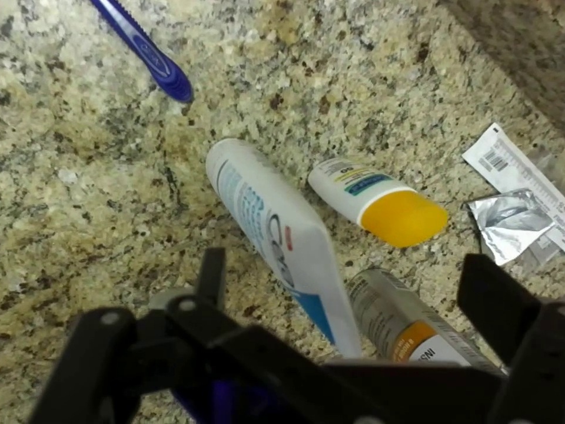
<question>depth check: the surface at (361, 118) beyond the toothpaste at pixel (273, 232)? (Y/N)</question>
<answer>Y</answer>
<question>is the surface at (395, 257) behind the surface at (558, 36) depth-wise
(Y/N)</question>
<answer>Y</answer>
<question>How far does the surface at (500, 345) lie from the point of view of this shot in cm? Leave out the unit.</question>
<answer>13.5</answer>
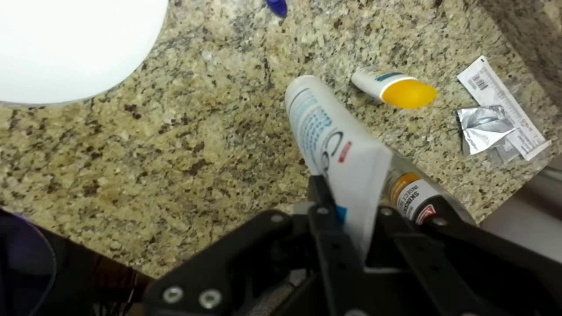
<question>depth check: the surface at (165, 143) beyond the toothpaste at pixel (325, 127)? (Y/N)</question>
<answer>Y</answer>
<question>is the surface at (436, 120) behind the surface at (245, 68) depth-wise
(Y/N)</question>
<answer>Y</answer>
<question>How far does the surface at (191, 285) lie from the point of view of this shot in cm? Leave out the unit.</question>
<answer>8.6</answer>
